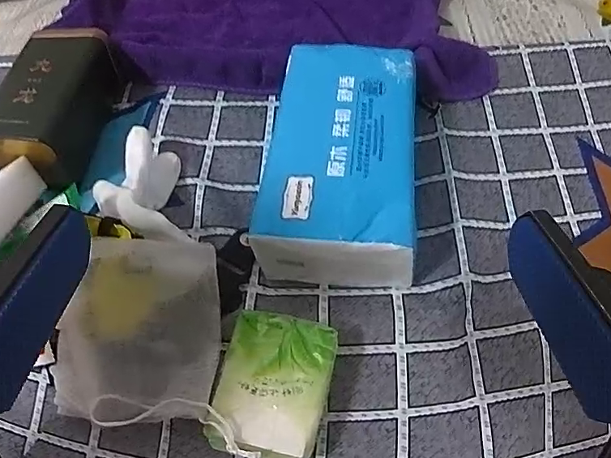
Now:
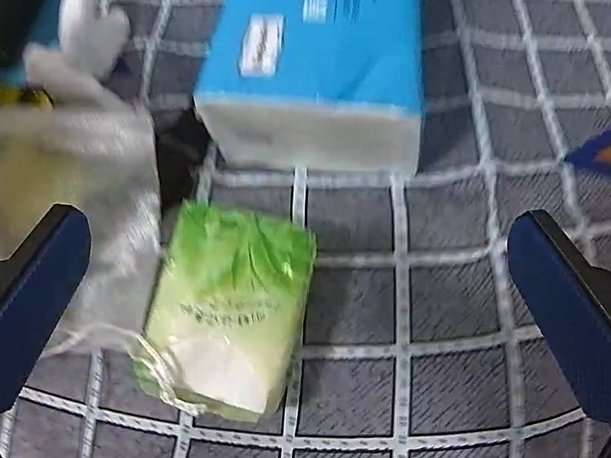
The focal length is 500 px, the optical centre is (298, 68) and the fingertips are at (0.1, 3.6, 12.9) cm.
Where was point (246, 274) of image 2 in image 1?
[288, 360]
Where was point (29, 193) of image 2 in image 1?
[118, 305]
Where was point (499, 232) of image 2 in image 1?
[474, 326]
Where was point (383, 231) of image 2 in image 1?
[387, 328]
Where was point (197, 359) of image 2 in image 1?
[251, 421]
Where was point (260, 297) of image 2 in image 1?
[298, 376]
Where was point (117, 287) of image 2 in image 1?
[190, 373]
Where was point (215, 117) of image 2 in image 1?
[261, 247]
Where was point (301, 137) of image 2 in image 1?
[325, 262]
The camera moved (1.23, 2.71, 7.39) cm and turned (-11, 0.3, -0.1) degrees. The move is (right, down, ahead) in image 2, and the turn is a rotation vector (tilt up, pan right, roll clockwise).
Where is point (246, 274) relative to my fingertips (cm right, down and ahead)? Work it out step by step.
Same point in image 1: (288, 360)
Lens distortion: large, but it has little effect on this depth
With the camera's turn undone = (288, 360) rotated by (11, -0.3, 0.1) degrees = (286, 243)
Disparity in x = 286 - 246 = 40 px
Pixels from centre = 286 - 298 = -12 px
Depth = (focal length * move right - pixels from centre * move ahead) / disparity = (500 * 1.23 - (-12) * 7.39) / 40 = (615 - (-88.68)) / 40 = 703.68 / 40 = 17.6 cm
Right of the camera: about -2.0 cm
Down from the camera: about 7.8 cm
Offset = (right, down, depth) - fingertips = (-2.0, 7.8, 17.6) - (0.1, 3.6, 12.9) = (-2.1, 4.2, 4.7) cm
Between the fingers? no
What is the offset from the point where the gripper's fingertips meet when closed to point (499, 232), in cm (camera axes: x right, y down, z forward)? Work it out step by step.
Same point in image 1: (474, 326)
Lens distortion: too large to triangulate
Depth: about 18.9 cm
Right of the camera: about 8.4 cm
Down from the camera: about 6.8 cm
Offset = (right, down, depth) - fingertips = (8.4, 6.8, 18.9) - (0.1, 3.6, 12.9) = (8.3, 3.2, 6.0) cm
Between the fingers? no
